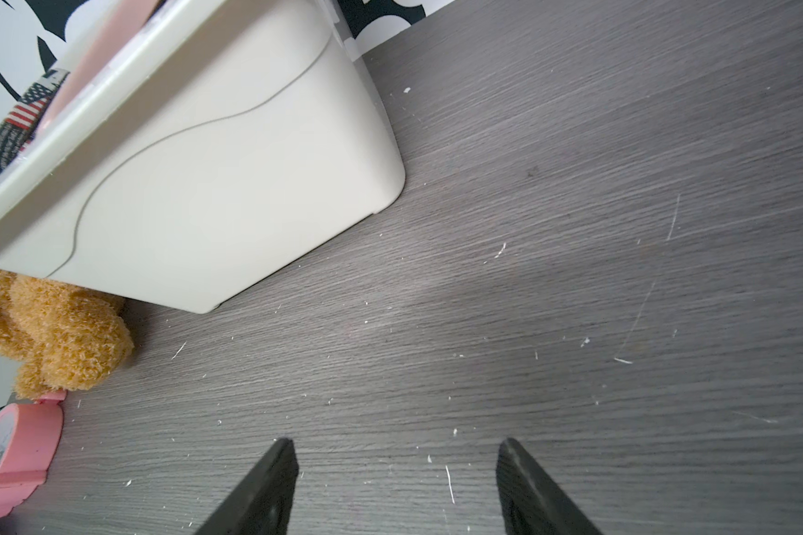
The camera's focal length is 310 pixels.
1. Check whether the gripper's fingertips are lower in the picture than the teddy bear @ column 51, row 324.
Yes.
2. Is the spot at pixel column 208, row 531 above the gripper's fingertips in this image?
No.
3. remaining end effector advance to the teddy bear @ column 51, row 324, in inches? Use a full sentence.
Looking down the gripper's axis, the fingertips are behind the teddy bear @ column 51, row 324 by 8.2 inches.
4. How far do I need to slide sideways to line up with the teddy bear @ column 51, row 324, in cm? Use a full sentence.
With respect to the gripper tips, the lateral displacement of the teddy bear @ column 51, row 324 is 38.1 centimeters left.
